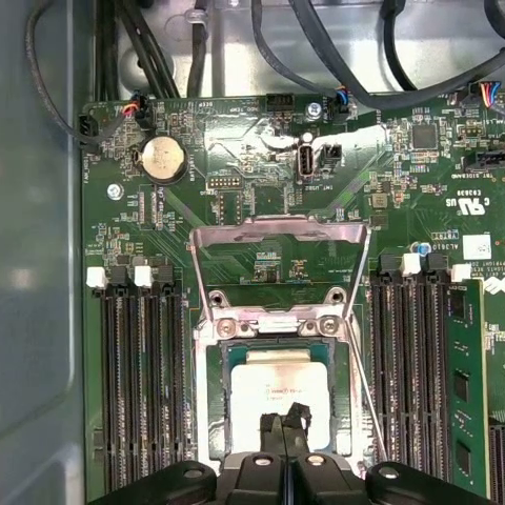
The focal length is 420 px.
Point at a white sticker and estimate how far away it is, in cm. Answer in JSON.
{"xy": [476, 244], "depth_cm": 19.4}
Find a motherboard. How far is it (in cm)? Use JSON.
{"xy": [382, 270], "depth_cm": 18.1}
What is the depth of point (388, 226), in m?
0.195
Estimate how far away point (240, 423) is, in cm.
18.4
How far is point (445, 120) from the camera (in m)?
0.196
